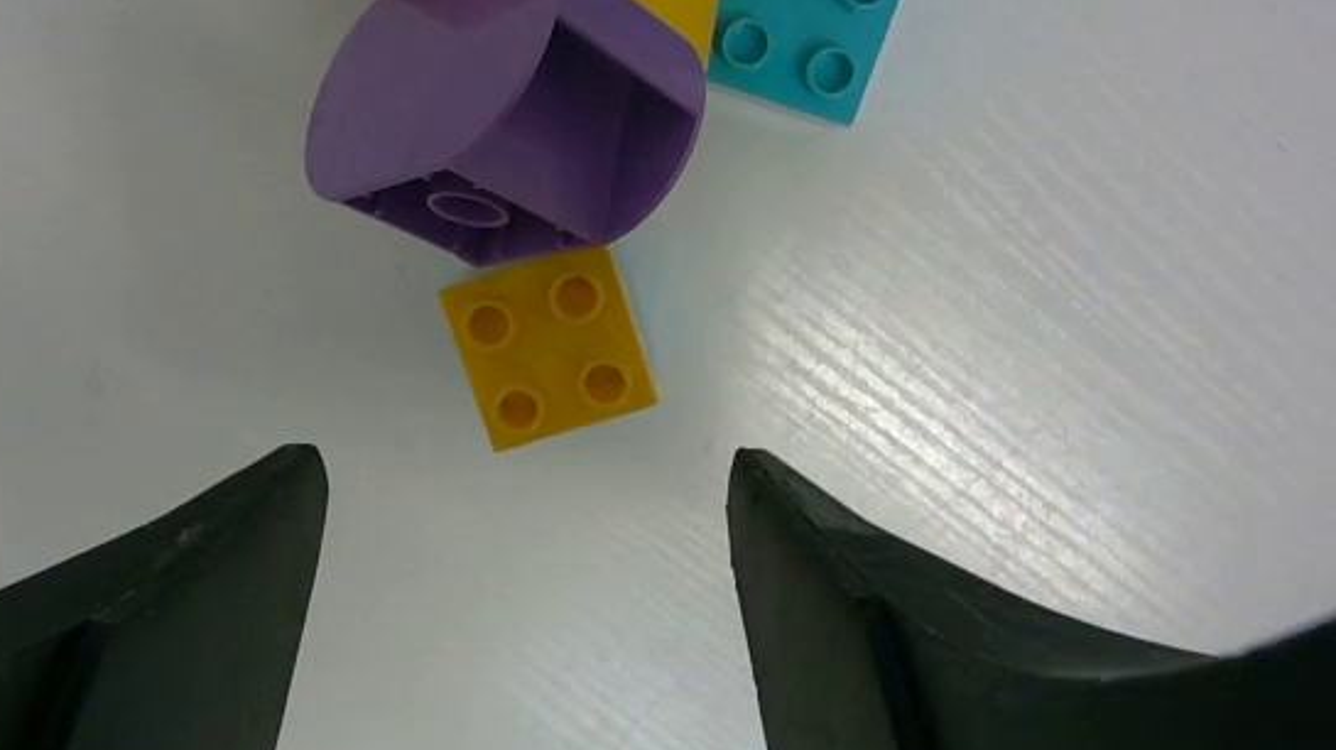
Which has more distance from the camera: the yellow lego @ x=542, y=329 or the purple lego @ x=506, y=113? the yellow lego
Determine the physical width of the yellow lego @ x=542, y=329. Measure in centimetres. approximately 3.1cm
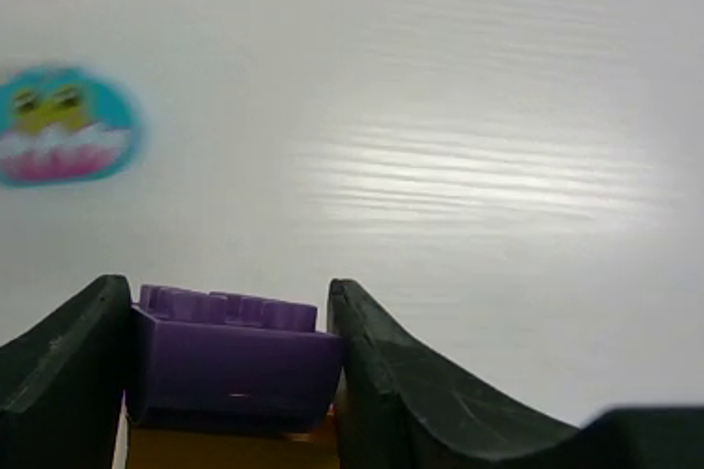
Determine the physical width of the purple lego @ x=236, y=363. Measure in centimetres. approximately 3.2cm
